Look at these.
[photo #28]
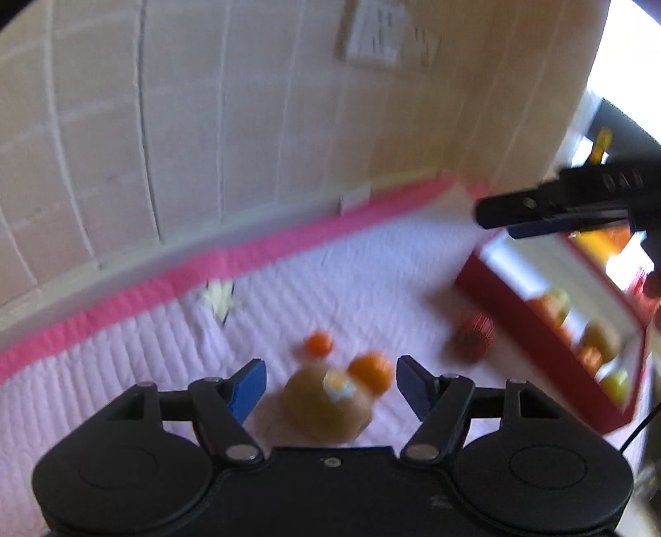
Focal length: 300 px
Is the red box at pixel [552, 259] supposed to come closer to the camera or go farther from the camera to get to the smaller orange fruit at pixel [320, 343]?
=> closer
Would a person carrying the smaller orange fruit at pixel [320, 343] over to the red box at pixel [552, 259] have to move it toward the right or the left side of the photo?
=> right
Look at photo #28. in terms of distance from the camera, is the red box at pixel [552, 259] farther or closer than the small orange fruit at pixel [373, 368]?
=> farther
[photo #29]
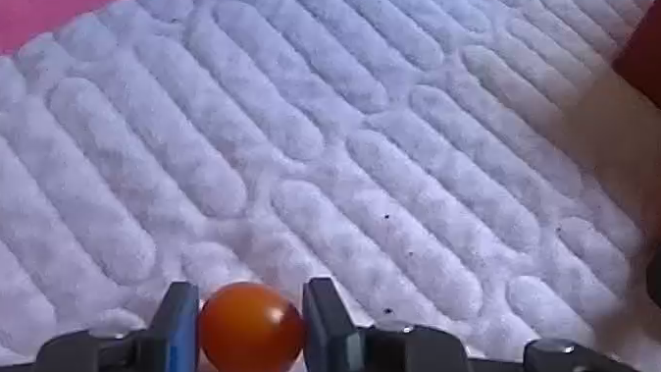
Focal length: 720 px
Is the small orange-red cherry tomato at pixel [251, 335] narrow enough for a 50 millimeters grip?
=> yes
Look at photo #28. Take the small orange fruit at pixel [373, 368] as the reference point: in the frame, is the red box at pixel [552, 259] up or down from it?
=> up
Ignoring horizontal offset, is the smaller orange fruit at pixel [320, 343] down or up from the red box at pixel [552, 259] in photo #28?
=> down
